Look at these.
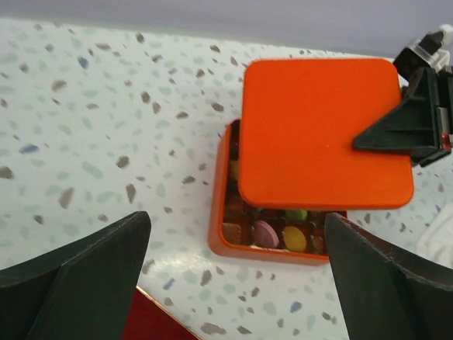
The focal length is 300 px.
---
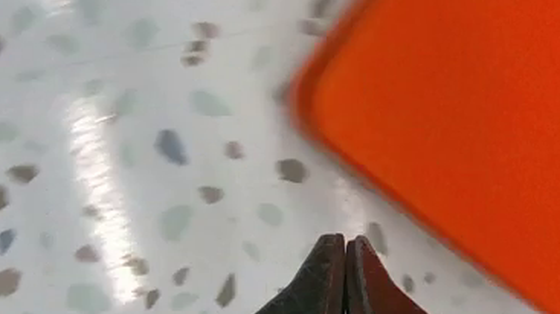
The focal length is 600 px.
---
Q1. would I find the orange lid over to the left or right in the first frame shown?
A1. Right.

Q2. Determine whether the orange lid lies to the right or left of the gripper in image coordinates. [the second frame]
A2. Right.

